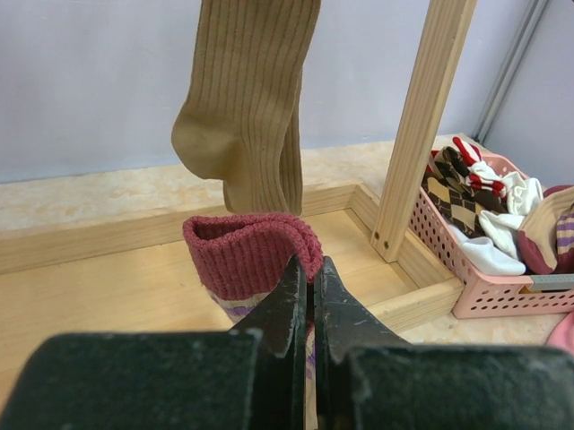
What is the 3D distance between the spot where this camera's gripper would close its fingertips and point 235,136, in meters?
0.122

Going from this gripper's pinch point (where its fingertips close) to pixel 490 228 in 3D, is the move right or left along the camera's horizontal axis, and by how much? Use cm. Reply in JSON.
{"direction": "right", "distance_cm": 24.4}

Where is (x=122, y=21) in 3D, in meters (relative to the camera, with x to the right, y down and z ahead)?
(-0.224, -0.266, 0.542)

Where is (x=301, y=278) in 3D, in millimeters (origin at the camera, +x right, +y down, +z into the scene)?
(5, 19, 119)

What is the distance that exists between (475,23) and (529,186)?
0.424m

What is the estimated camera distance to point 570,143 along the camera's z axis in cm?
76.5

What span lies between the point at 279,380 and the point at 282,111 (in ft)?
0.615

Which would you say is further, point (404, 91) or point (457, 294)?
point (404, 91)

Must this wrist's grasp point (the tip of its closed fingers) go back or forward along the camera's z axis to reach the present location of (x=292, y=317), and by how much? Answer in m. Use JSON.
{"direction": "back", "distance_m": 0.060}

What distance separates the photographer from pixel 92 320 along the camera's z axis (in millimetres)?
408

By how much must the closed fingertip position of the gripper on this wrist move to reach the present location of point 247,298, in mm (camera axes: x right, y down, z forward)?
(-25, 15, 10)

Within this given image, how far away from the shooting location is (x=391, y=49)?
725mm

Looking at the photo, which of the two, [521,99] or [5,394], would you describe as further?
[521,99]

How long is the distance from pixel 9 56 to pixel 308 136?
1.556 feet

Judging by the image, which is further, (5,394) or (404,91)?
(404,91)

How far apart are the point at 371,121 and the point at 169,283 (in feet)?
1.792

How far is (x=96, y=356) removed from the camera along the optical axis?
34mm

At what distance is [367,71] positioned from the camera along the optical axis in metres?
0.733

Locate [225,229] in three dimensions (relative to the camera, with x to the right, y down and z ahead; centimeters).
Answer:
(-2.3, 0.6, 14.7)

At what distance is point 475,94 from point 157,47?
27.69 inches

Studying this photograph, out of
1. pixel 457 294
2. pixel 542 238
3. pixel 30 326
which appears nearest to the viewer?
pixel 30 326

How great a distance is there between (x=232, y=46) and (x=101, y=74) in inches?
17.72

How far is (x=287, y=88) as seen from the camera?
208 mm

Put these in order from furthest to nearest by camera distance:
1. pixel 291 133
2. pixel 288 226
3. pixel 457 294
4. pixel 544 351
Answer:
pixel 457 294 → pixel 291 133 → pixel 288 226 → pixel 544 351

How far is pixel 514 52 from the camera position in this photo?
827mm

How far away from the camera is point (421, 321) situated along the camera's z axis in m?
0.446

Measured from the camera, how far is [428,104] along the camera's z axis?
0.405 meters
